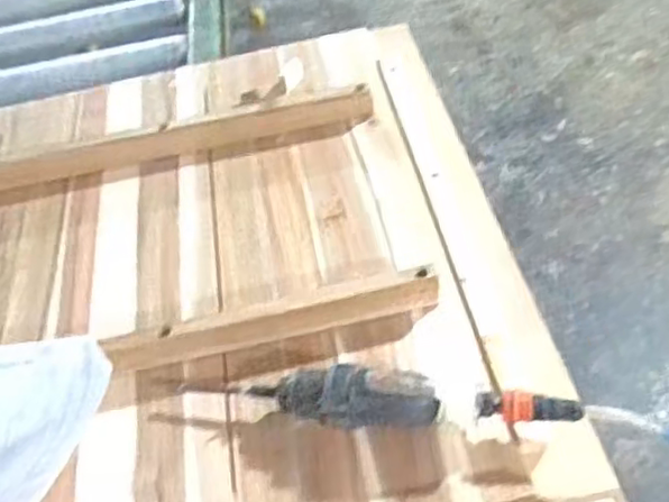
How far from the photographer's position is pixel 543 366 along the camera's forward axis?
0.653m

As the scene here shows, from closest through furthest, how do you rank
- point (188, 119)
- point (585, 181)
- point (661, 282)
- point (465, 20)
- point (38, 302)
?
point (38, 302)
point (188, 119)
point (661, 282)
point (585, 181)
point (465, 20)

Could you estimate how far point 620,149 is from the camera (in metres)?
1.929

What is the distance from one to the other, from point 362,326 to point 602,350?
1.048 meters

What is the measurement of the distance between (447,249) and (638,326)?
1.021 m

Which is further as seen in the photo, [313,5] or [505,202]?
[313,5]

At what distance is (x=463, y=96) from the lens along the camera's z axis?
7.097 ft

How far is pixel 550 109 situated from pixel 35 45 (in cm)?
141.7

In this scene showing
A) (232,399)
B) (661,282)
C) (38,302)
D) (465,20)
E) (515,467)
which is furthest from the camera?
(465,20)

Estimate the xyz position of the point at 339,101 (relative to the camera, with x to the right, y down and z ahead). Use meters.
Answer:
(0.006, -0.184, 0.877)

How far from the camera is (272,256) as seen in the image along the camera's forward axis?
0.772 m

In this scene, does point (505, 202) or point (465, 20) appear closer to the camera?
point (505, 202)

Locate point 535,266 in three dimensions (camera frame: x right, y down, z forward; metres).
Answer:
(0.493, 0.038, 1.740)

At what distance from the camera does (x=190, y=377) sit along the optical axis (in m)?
0.680

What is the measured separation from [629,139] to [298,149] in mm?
1390

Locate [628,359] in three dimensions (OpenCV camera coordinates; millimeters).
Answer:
(634, 235, 1533)

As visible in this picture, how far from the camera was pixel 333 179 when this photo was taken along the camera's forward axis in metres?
0.830

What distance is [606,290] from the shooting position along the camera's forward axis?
1.649 m

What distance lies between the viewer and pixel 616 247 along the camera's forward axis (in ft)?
5.657

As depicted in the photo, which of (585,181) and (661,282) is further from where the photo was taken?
(585,181)

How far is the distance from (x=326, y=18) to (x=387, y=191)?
1.892 m

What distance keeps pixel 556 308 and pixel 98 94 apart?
1.118m

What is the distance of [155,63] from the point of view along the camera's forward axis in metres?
1.241
